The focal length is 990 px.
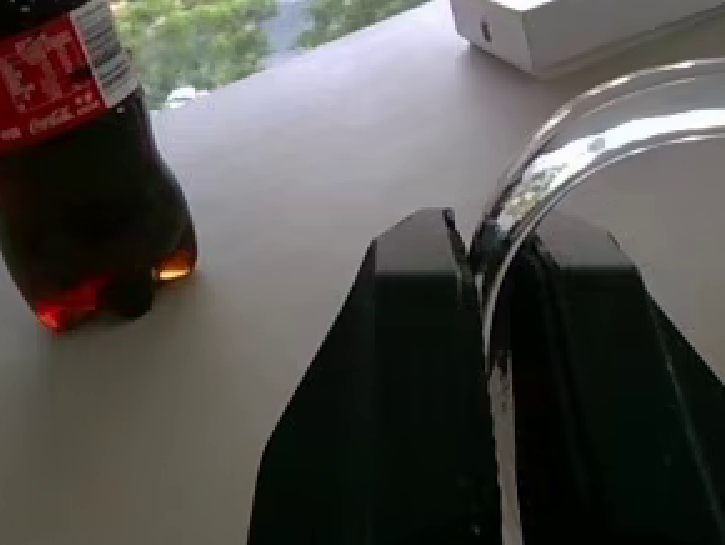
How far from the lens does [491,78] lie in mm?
434

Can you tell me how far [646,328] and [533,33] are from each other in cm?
36.2

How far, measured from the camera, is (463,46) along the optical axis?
487mm

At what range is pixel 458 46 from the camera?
488mm

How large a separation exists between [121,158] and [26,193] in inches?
1.20

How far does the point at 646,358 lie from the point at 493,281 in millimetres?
18

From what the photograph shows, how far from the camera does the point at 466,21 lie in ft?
1.592

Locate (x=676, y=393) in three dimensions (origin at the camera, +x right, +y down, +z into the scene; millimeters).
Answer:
(22, 8, 69)

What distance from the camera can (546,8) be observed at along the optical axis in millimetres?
413

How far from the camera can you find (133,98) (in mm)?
316

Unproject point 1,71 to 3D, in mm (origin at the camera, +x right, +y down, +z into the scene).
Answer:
(-104, -58, 283)

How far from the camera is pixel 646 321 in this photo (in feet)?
0.243

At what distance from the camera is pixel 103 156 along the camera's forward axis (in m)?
0.308

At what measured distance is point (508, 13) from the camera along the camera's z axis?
16.82 inches

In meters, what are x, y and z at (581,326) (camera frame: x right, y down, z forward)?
(0.016, 0.004, 0.074)
